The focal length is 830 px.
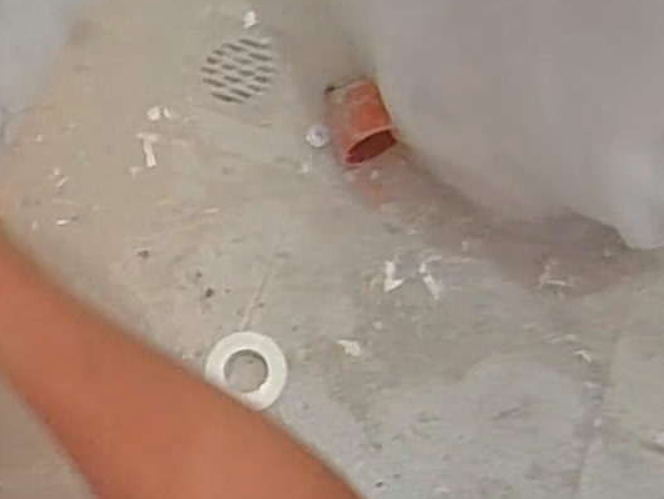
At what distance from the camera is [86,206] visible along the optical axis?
76.1cm

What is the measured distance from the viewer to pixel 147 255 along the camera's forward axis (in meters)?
0.75

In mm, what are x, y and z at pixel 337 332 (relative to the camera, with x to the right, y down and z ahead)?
(5, 72, 722)

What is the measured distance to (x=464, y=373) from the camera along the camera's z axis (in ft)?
2.34

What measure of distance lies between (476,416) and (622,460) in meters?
0.12

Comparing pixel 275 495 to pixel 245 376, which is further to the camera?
pixel 245 376

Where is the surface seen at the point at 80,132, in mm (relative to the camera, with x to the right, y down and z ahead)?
(-237, -110, 782)

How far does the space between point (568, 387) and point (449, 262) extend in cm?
14.5

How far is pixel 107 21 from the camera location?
81.7cm

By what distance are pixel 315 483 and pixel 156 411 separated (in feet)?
0.27

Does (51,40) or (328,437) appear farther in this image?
(51,40)

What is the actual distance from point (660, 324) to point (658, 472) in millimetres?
124

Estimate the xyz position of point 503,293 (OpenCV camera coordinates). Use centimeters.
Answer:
(14.9, 3.9, 72.9)

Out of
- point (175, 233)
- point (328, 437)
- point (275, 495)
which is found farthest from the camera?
point (175, 233)

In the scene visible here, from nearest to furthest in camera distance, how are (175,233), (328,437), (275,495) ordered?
(275,495) → (328,437) → (175,233)

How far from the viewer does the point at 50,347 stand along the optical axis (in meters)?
0.35

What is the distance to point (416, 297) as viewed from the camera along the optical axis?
72.8 centimetres

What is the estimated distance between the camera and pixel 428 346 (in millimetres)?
717

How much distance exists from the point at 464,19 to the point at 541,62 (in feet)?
0.17

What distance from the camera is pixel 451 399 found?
70.8 cm

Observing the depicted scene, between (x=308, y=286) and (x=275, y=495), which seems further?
(x=308, y=286)

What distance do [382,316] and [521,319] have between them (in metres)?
0.12

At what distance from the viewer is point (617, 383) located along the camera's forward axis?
2.327 ft
